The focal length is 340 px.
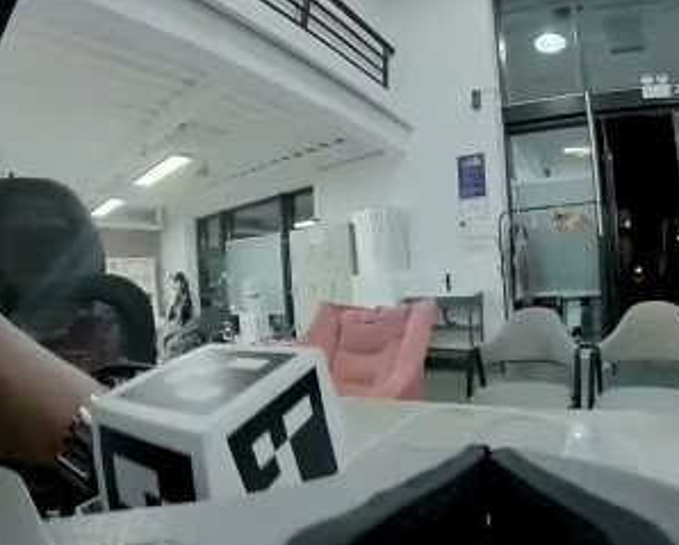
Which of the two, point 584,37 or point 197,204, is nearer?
point 584,37

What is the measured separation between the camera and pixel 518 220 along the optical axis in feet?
10.297

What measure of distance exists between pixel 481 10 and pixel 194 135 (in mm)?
3549

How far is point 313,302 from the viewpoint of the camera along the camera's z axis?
4.286 metres

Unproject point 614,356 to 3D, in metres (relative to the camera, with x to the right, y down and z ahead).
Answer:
(1.157, 0.386, 1.136)

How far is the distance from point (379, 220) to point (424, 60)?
2016 millimetres

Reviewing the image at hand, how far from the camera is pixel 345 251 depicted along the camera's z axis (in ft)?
12.950

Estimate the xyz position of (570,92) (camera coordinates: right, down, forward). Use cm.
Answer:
(230.6, -202.5, 285.6)

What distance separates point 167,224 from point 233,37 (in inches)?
235.91

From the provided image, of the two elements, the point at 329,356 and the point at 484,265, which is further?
the point at 484,265

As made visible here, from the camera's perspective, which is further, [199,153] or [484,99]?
[199,153]

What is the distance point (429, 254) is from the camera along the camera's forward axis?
3681mm

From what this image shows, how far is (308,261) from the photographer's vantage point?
14.107 feet

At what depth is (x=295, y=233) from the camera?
14.549ft

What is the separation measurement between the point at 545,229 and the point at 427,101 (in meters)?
2.006

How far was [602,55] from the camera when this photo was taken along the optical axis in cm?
260.3

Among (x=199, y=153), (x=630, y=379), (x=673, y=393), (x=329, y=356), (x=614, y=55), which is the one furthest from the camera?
(x=199, y=153)

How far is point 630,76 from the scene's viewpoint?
2431 millimetres

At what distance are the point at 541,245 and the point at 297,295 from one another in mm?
2945

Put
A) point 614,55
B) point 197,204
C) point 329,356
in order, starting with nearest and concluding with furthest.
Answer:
1. point 329,356
2. point 614,55
3. point 197,204

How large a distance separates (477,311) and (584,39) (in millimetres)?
3351

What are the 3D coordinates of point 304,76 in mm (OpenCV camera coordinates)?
(-365, -1542, 2687)

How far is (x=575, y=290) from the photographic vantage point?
113.33 inches
